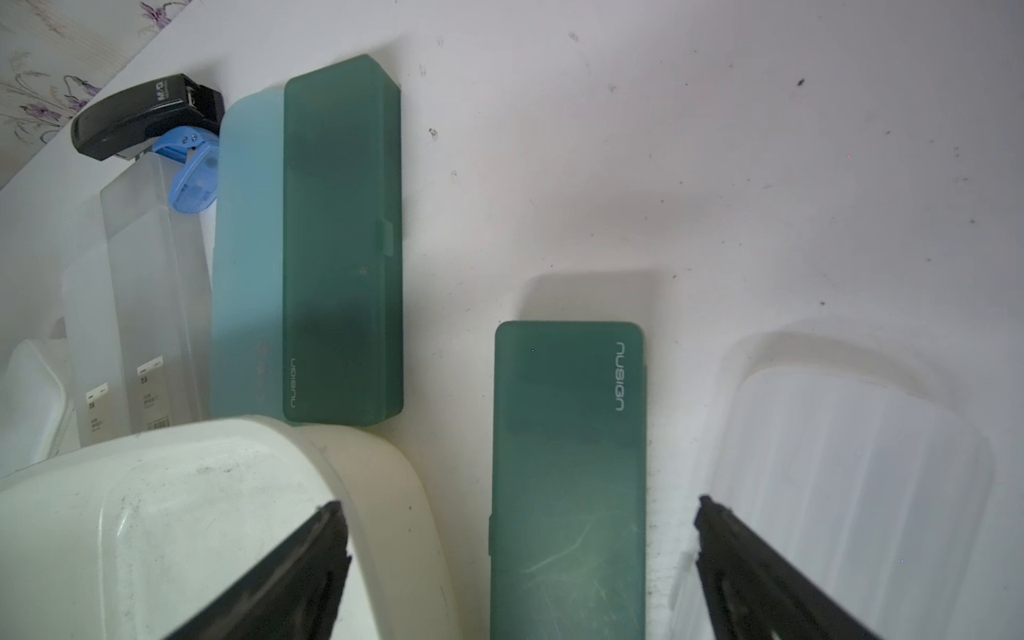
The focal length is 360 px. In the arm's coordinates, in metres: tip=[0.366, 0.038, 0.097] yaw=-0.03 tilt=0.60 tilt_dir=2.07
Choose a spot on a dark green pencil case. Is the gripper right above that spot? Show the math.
Dark green pencil case: pixel (568, 471)
Spot straight below the gripper: (563, 447)
Offset right in the picture ≈ 0.002 m
Offset up in the picture ≈ -0.010 m
Picture right, in the arm's axes = (cos(yaw), sin(yaw)) = (cos(-0.03), sin(-0.03)) = (1.000, -0.030)
Picture up, in the arm's axes = (-sin(yaw), cos(yaw)) = (0.030, 1.000)
Move = offset right × picture right + offset up × picture up = 0.002 × (1.000, -0.030) + (-0.010) × (0.030, 1.000) = (0.002, -0.010) m
Target = tip + move = (0.366, 0.038) + (0.002, -0.010) = (0.368, 0.028) m
Distance to move = √(0.002² + (-0.010)²) = 0.010 m
Lined up (within 0.02 m)? 0.010 < 0.02, so yes
